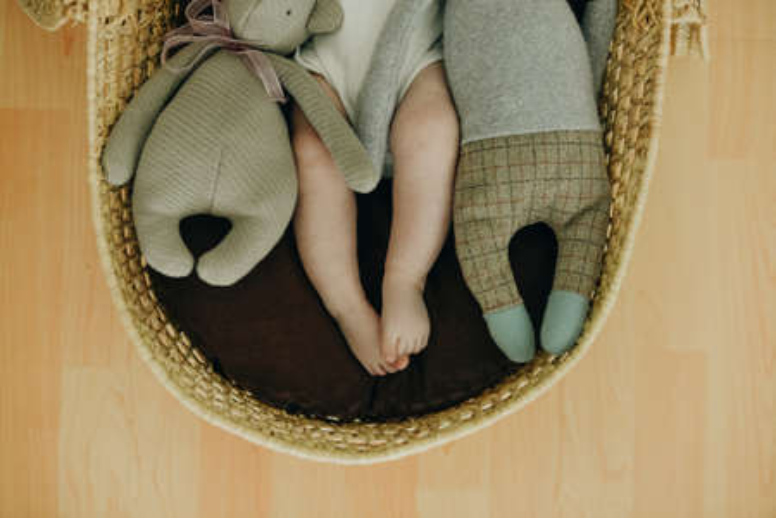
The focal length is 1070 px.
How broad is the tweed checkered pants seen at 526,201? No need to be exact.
13 cm
